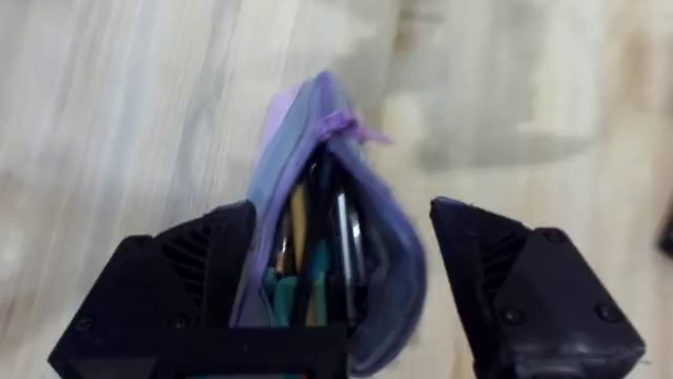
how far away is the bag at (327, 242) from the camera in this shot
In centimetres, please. 24.2 cm
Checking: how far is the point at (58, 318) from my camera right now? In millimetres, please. 275 mm
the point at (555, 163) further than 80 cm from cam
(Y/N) N
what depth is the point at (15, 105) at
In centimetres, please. 28.8 cm
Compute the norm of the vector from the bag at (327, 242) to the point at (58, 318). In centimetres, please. 20.6 cm
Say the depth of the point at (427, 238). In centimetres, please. 33.3 cm
